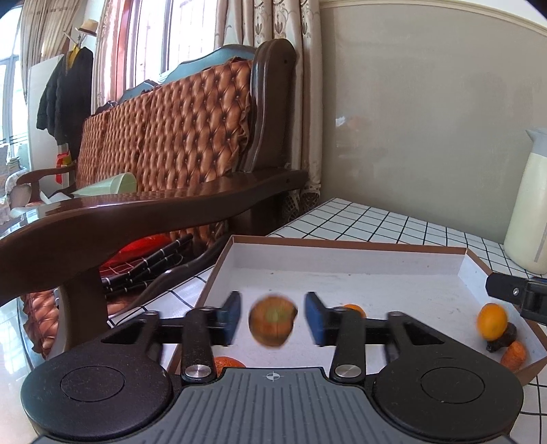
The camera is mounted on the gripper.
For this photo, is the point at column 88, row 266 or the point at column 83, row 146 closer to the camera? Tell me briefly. The point at column 88, row 266 is the nearer one.
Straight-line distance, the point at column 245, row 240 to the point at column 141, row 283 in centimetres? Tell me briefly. ~29.7 cm
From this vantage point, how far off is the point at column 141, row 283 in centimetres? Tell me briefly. It's about 46.4 cm away.
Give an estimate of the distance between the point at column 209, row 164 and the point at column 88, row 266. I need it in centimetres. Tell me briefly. Approximately 38.8 cm.
